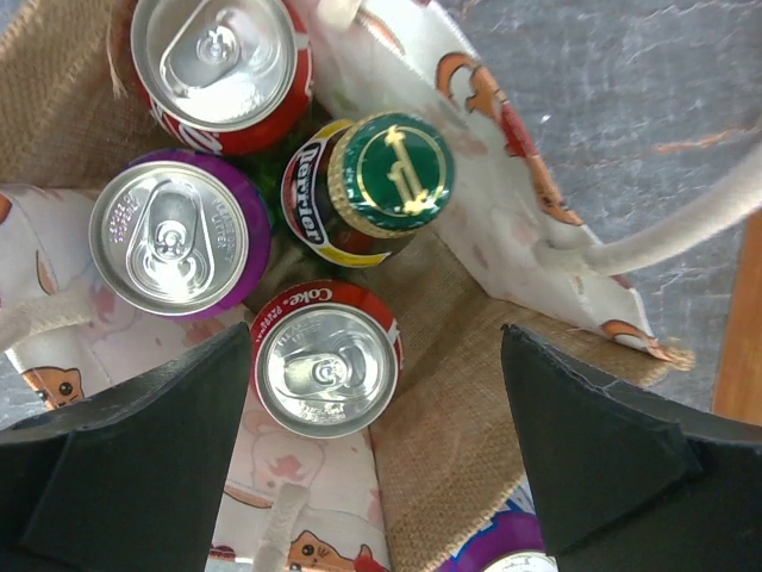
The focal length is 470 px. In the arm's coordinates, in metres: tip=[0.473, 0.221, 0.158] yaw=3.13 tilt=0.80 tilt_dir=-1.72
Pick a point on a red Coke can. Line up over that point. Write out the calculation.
Red Coke can: at (324, 359)
Going straight down, the gripper lands at: (366, 325)
Gap right in the picture ≈ -0.016 m
Gap up in the picture ≈ -0.012 m
Picture right, in the arm's axes = (cos(yaw), sin(yaw)) = (cos(3.13), sin(3.13)) = (-1.000, 0.012)
Picture up, in the arm's axes = (-sin(yaw), cos(yaw)) = (-0.012, -1.000)
Move = gap right × picture right + gap up × picture up = -0.016 × (-1.000, 0.012) + (-0.012) × (-0.012, -1.000) = (0.016, 0.012) m
Target = tip + move = (0.473, 0.221) + (0.016, 0.012) = (0.489, 0.233) m
Distance to move = √(0.016² + 0.012²) = 0.02000 m
Already lined up (within 0.02 m)? 0.02000 ≥ 0.02, so no
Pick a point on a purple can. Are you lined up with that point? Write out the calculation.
Purple can: at (179, 238)
Going straight down, the gripper lands at: (366, 325)
Gap right in the picture ≈ -0.065 m
Gap up in the picture ≈ 0.033 m
Picture right, in the arm's axes = (cos(yaw), sin(yaw)) = (cos(3.13), sin(3.13)) = (-1.000, 0.012)
Picture up, in the arm's axes = (-sin(yaw), cos(yaw)) = (-0.012, -1.000)
Move = gap right × picture right + gap up × picture up = -0.065 × (-1.000, 0.012) + 0.033 × (-0.012, -1.000) = (0.065, -0.034) m
Target = tip + move = (0.473, 0.221) + (0.065, -0.034) = (0.538, 0.187) m
Distance to move = √(0.065² + (-0.034)²) = 0.073 m
Lined up (within 0.02 m)? 0.073 ≥ 0.02, so no
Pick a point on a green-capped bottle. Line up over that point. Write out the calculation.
Green-capped bottle: at (387, 172)
Going straight down, the gripper lands at: (366, 325)
Gap right in the picture ≈ -0.004 m
Gap up in the picture ≈ 0.046 m
Picture right, in the arm's axes = (cos(yaw), sin(yaw)) = (cos(3.13), sin(3.13)) = (-1.000, 0.012)
Picture up, in the arm's axes = (-sin(yaw), cos(yaw)) = (-0.012, -1.000)
Move = gap right × picture right + gap up × picture up = -0.004 × (-1.000, 0.012) + 0.046 × (-0.012, -1.000) = (0.003, -0.046) m
Target = tip + move = (0.473, 0.221) + (0.003, -0.046) = (0.476, 0.175) m
Distance to move = √(0.003² + (-0.046)²) = 0.046 m
Already lined up (within 0.02 m)? 0.046 ≥ 0.02, so no
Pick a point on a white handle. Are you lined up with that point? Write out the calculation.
White handle: at (666, 231)
Going straight down, the gripper lands at: (366, 325)
Gap right in the picture ≈ 0.068 m
Gap up in the picture ≈ 0.034 m
Picture right, in the arm's axes = (cos(yaw), sin(yaw)) = (cos(3.13), sin(3.13)) = (-1.000, 0.012)
Picture up, in the arm's axes = (-sin(yaw), cos(yaw)) = (-0.012, -1.000)
Move = gap right × picture right + gap up × picture up = 0.068 × (-1.000, 0.012) + 0.034 × (-0.012, -1.000) = (-0.068, -0.033) m
Target = tip + move = (0.473, 0.221) + (-0.068, -0.033) = (0.405, 0.188) m
Distance to move = √((-0.068)² + (-0.033)²) = 0.076 m
Lined up (within 0.02 m)? 0.076 ≥ 0.02, so no
